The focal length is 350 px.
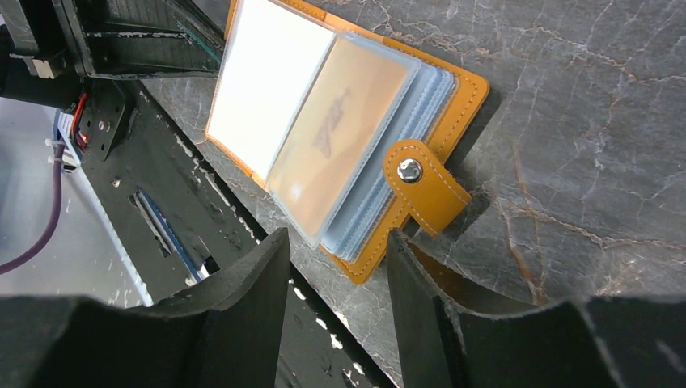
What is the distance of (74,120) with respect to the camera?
348 millimetres

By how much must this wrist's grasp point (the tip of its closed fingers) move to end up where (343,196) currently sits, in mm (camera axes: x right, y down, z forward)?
(3, -16, 6)

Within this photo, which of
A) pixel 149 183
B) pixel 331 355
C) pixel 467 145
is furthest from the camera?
pixel 149 183

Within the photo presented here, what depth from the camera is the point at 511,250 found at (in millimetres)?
138

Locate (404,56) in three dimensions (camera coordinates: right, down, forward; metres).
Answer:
(0.027, -0.058, 0.147)

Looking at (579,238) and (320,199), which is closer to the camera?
(579,238)

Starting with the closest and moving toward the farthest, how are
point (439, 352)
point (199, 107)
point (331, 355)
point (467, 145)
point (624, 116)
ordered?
point (439, 352), point (624, 116), point (467, 145), point (331, 355), point (199, 107)

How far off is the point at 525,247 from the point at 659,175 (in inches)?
1.88

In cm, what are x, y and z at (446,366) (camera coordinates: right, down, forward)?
(1.9, 3.0, 6.2)

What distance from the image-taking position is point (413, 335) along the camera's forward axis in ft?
0.293

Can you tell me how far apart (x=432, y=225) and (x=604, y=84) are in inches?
3.09

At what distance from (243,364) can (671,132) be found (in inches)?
5.73

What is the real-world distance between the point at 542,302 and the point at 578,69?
88 millimetres

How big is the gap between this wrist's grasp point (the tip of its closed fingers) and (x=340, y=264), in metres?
0.028

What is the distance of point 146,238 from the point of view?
28.0 centimetres

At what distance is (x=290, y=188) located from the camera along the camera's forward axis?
18.0 cm

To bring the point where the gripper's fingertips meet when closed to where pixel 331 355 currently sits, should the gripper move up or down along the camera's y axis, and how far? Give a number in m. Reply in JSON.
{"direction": "down", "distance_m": 0.068}

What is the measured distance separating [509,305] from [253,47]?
0.187 meters

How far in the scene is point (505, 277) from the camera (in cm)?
13.9

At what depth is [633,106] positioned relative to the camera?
118 mm

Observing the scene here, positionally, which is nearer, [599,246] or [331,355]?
[599,246]

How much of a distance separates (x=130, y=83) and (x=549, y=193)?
0.335 m

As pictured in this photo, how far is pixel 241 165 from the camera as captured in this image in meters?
0.220

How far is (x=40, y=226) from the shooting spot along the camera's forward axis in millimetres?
415

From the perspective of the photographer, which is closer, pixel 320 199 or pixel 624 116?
pixel 624 116

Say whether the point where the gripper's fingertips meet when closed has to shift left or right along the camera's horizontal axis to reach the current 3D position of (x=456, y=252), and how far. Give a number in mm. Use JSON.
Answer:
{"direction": "right", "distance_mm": 51}

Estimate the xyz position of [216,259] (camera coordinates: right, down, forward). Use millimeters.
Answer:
(-85, 44, 239)
